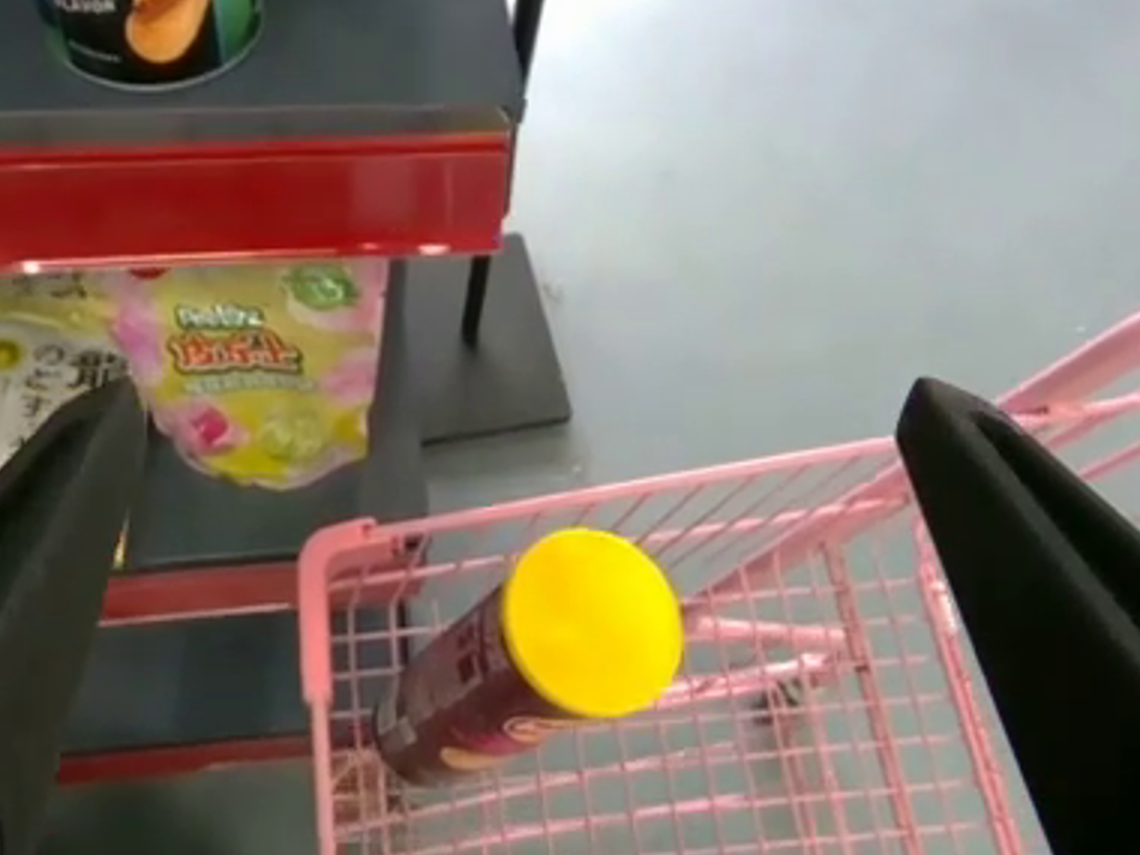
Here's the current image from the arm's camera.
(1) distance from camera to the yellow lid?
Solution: Looks like 13.5 in.
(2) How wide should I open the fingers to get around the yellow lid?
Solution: Close to 2.5 in.
